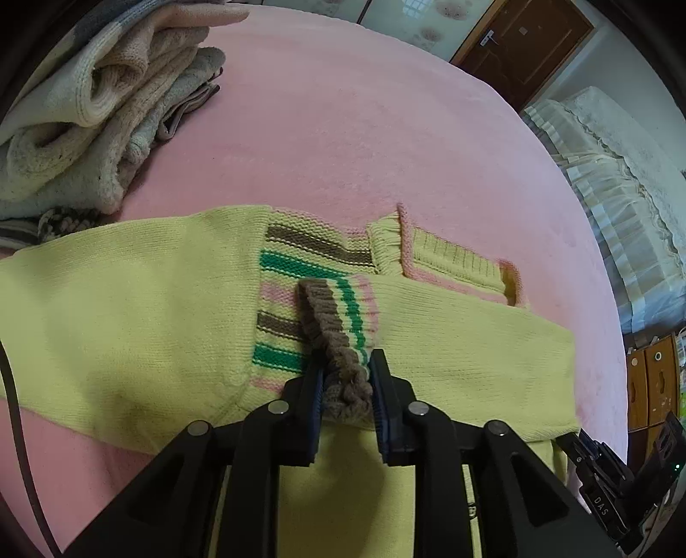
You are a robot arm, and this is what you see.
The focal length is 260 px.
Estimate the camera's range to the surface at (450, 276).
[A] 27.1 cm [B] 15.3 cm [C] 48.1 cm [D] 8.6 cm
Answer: [B]
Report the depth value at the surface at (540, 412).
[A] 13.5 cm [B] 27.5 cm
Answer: [A]
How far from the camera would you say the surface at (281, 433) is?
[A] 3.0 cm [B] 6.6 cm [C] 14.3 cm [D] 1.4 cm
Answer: [B]
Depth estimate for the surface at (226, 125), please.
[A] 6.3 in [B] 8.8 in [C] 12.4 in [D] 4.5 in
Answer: [A]
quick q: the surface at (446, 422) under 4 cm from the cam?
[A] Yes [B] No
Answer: [B]
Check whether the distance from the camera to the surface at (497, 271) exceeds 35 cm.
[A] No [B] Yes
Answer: [A]
